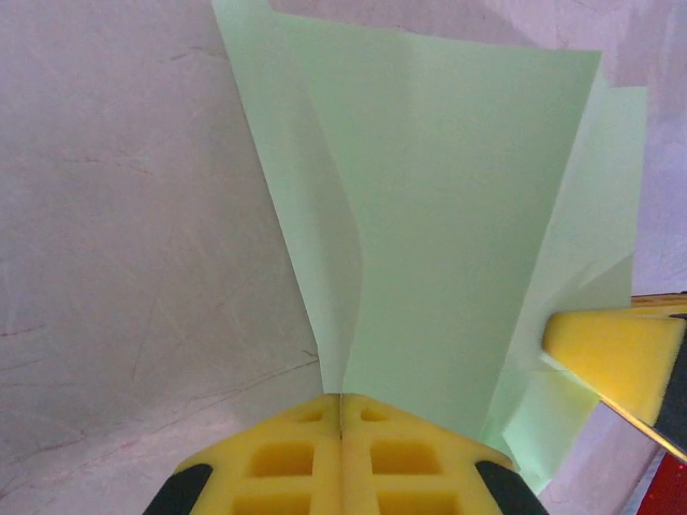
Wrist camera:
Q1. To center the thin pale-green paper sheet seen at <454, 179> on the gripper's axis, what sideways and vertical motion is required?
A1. Right by 39 mm, then up by 34 mm

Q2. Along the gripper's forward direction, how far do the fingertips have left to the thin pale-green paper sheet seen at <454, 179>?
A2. 72 mm

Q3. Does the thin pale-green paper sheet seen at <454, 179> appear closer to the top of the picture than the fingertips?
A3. Yes

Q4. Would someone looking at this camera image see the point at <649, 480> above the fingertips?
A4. No

